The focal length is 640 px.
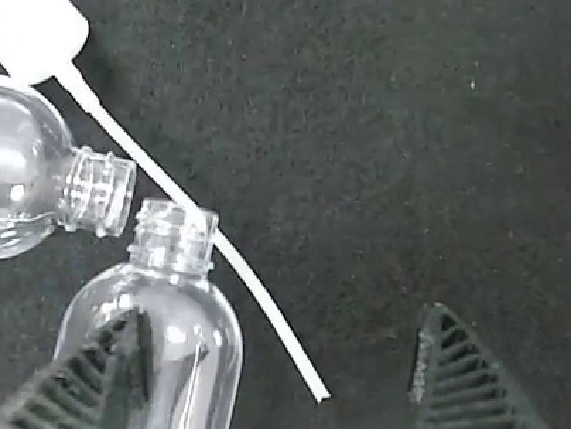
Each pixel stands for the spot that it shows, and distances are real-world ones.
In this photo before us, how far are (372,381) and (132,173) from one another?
0.279ft

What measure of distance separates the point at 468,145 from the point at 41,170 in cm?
11.7

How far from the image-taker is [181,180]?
176mm

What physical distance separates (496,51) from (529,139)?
2.7 cm

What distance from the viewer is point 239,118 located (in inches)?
7.13

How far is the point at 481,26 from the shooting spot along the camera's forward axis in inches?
7.66

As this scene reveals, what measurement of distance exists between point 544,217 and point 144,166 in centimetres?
11.2

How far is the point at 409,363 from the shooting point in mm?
177

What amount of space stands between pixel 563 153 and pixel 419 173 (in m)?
0.04

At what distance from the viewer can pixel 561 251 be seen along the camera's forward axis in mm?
188

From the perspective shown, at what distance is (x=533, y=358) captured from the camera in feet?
0.60

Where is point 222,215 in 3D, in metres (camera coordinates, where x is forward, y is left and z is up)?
(0.176, 0.017, 0.000)

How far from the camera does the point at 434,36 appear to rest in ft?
0.63

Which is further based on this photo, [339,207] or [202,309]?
[339,207]

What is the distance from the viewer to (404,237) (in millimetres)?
183

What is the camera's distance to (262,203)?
17.8cm

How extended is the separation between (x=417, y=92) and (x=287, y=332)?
7.9 centimetres

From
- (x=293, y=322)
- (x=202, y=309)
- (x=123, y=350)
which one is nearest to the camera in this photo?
(x=123, y=350)

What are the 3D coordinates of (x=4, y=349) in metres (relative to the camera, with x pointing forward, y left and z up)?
(0.161, 0.074, -0.035)

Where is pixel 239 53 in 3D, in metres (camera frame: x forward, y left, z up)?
(0.184, 0.013, 0.046)

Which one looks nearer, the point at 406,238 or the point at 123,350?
the point at 123,350

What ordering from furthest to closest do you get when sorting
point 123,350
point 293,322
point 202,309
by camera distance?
1. point 293,322
2. point 202,309
3. point 123,350

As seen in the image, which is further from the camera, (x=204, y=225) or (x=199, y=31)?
(x=199, y=31)
